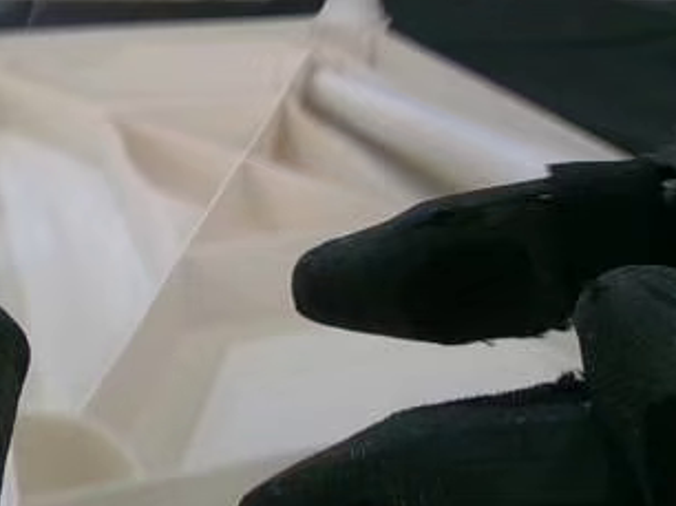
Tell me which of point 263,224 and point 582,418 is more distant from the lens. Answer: point 263,224
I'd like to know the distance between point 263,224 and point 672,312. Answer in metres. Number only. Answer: 0.294
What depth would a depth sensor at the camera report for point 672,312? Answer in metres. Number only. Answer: 0.086
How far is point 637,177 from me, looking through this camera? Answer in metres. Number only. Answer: 0.173
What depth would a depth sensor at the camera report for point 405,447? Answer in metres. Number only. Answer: 0.114
